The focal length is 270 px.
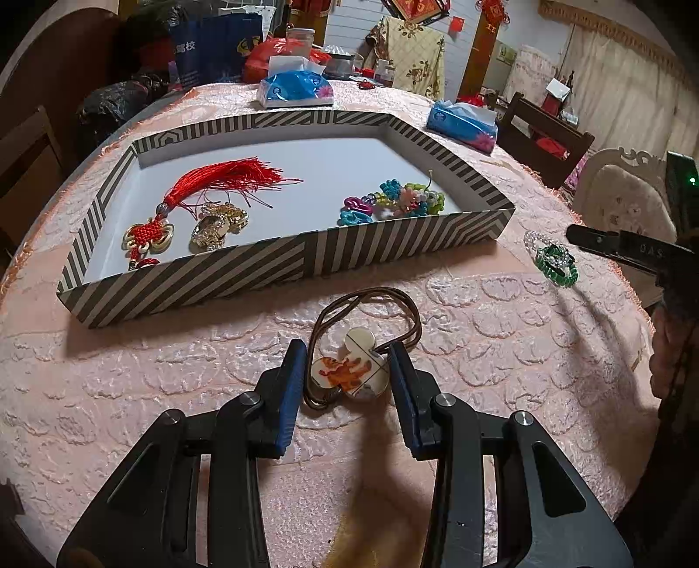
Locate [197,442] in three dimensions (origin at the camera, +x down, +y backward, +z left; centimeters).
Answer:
(4.6, -6.0, 4.3)

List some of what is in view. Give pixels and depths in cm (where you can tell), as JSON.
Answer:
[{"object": "red tassel knot", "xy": [210, 184], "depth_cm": 20.7}, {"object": "brown hair tie", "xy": [350, 367]}, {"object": "striped tray", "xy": [219, 280], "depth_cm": 12.6}]

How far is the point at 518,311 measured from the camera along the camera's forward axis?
166mm

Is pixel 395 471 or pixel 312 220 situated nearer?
pixel 395 471

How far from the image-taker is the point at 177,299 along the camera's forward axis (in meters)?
0.123

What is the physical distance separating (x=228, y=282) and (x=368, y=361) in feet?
0.264

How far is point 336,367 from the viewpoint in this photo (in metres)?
0.119

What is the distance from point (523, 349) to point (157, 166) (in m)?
0.378

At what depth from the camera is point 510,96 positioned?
2.322m

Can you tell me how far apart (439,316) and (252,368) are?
0.353 ft

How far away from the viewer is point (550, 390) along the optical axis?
12.7 cm

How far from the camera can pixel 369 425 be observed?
4.31 inches

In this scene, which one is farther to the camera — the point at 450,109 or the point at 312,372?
the point at 450,109

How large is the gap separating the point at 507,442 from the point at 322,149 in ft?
0.992

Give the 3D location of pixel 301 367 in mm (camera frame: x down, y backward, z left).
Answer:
(33, -106, 18)

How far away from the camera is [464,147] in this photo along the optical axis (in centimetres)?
39.4

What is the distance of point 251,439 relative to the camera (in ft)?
0.205

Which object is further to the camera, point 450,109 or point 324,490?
point 450,109
